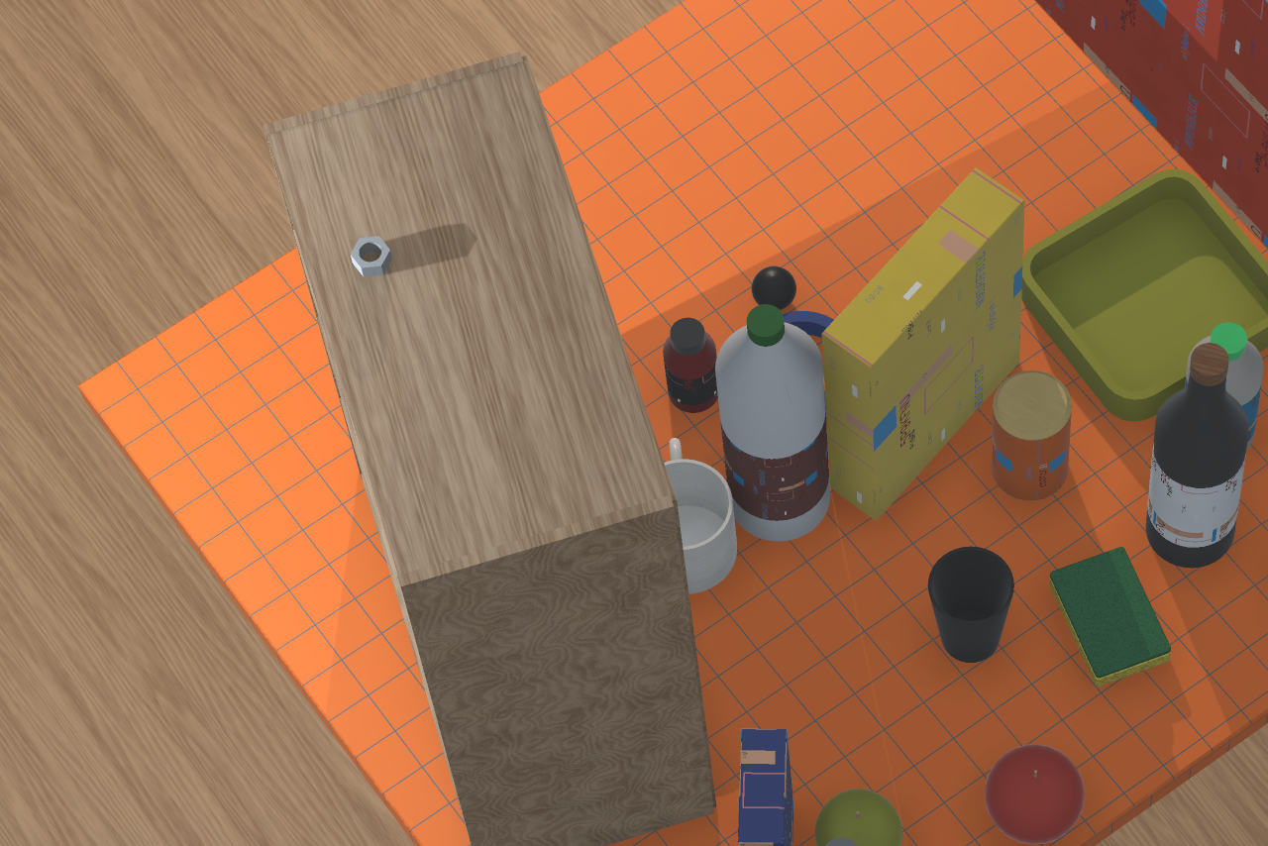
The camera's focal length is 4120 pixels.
Depth estimate for the can @ <1030, 435>, please. (in feet)
11.3 feet
Estimate the real-world distance between the can @ <1030, 435> and the spot at pixel <1184, 670>. (in feet)
0.8 feet
What depth does the camera see the sponge @ <1109, 616> at, in feet?
11.4 feet
Which has the larger distance to the camera, the ball @ <774, 287> or the spot at pixel <321, 95>?
The spot at pixel <321, 95>
depth of the bottle @ <690, 367>
(in feet)
11.6 feet
Kindly provide the distance between the bottle @ <690, 367> and the ball @ <774, 287>. (in feet)
0.4 feet
